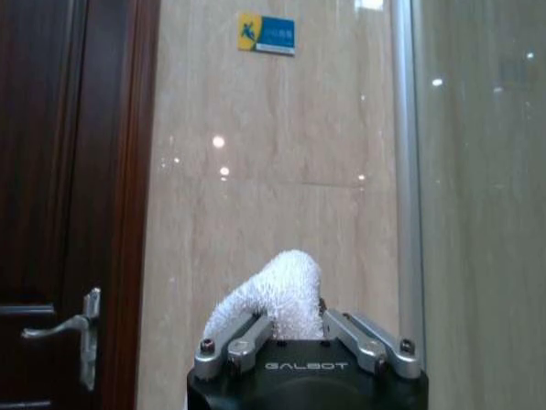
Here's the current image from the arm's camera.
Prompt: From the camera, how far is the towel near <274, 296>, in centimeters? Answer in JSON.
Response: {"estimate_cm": 16.9}

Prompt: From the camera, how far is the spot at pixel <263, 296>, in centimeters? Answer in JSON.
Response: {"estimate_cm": 17.1}

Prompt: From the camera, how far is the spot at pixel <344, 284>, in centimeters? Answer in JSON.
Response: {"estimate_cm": 59.5}

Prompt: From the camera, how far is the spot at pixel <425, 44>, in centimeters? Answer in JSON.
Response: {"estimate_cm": 64.3}

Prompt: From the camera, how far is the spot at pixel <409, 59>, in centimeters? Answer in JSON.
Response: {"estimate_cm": 64.7}

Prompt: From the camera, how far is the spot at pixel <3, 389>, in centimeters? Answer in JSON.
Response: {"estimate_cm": 58.8}

